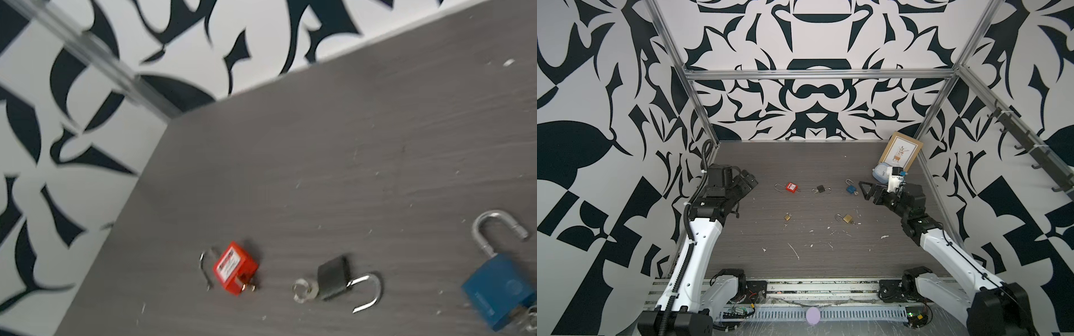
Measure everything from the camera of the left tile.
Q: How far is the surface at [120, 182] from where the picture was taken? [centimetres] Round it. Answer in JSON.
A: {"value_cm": 90}
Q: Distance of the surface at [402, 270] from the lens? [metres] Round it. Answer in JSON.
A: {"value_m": 0.32}
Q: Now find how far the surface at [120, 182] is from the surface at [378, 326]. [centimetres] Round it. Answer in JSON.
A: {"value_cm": 72}
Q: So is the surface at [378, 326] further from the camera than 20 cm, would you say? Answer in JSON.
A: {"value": true}
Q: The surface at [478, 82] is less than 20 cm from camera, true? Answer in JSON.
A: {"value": false}
